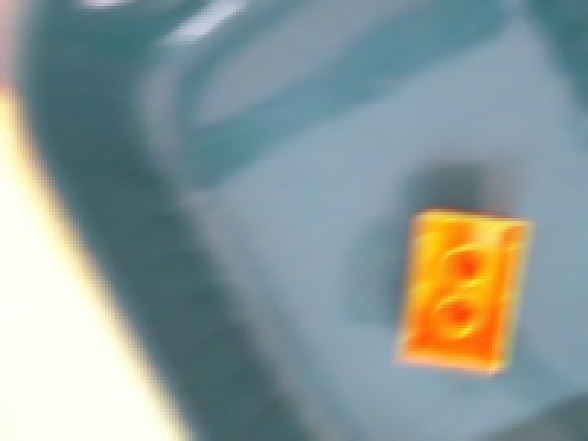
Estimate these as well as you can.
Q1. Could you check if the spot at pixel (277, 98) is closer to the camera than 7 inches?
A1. no

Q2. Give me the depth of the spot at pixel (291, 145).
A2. Maybe 9.0 inches.

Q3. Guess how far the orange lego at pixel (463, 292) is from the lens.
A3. The camera is 7.7 inches from the orange lego at pixel (463, 292).

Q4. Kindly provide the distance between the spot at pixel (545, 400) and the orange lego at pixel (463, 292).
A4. approx 2.2 inches

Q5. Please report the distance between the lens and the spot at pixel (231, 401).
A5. I'd say 7.9 inches.

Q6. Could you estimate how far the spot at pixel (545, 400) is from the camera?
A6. Its depth is about 8.4 inches.

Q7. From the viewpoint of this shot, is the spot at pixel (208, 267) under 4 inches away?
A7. no

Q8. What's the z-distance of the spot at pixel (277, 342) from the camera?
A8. Roughly 9.1 inches.

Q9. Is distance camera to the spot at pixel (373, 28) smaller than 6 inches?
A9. no

